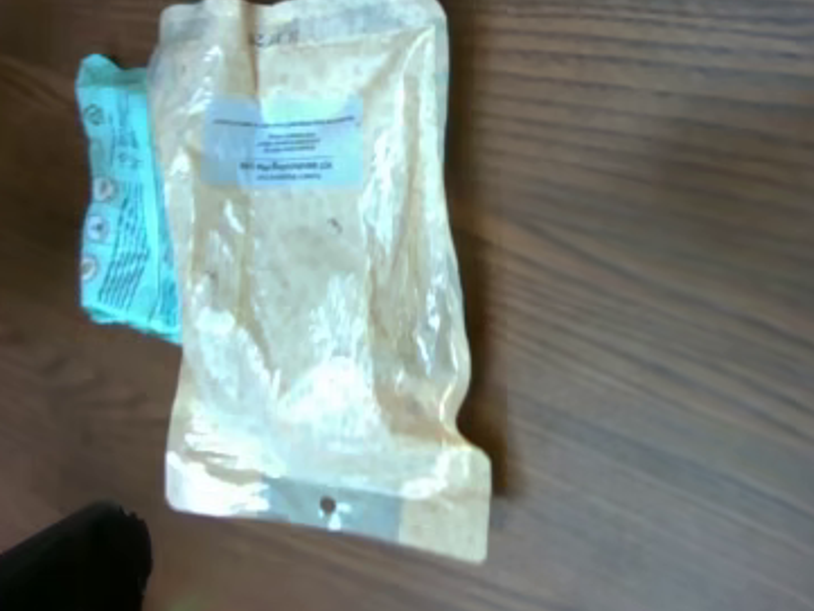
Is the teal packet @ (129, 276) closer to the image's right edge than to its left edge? no
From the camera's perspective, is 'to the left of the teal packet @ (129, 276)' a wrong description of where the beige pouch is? yes
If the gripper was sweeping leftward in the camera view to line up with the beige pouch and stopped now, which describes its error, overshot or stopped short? stopped short
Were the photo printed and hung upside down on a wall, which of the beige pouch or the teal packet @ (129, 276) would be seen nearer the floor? the beige pouch
